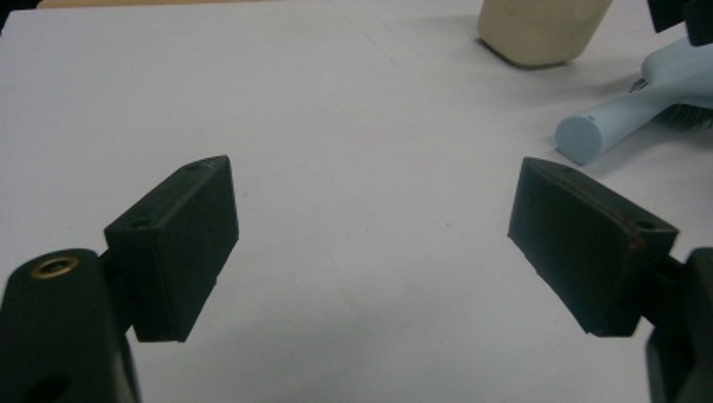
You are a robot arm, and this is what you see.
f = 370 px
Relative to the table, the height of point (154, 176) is 0.0 cm.
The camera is 13.5 cm above the table.
